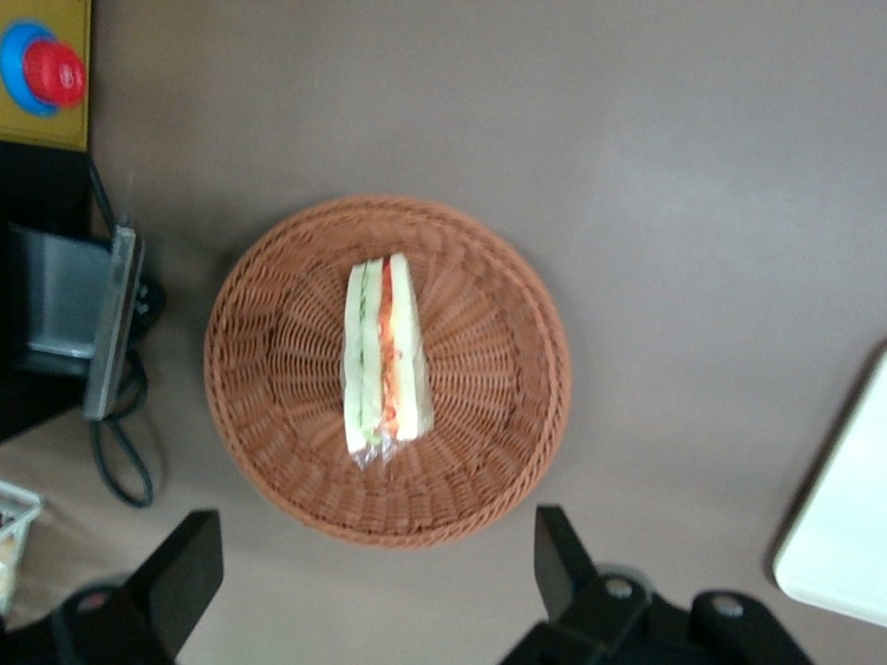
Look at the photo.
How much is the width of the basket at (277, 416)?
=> 11 inches
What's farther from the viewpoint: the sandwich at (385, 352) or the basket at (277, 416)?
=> the basket
